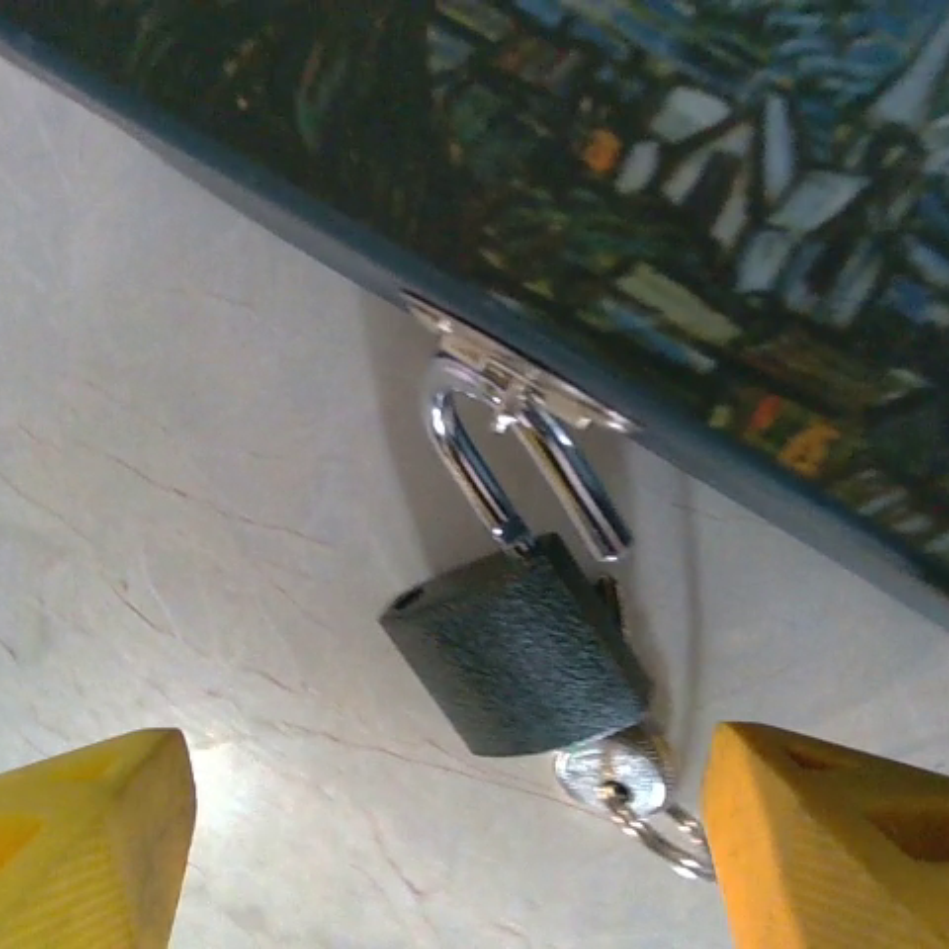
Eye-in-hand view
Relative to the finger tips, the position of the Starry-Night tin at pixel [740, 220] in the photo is higher.
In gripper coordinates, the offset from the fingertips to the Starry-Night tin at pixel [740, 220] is 2 cm to the right, 7 cm up and 2 cm back.
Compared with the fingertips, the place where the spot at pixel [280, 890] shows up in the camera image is lower.
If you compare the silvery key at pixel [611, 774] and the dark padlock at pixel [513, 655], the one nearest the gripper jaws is the dark padlock.
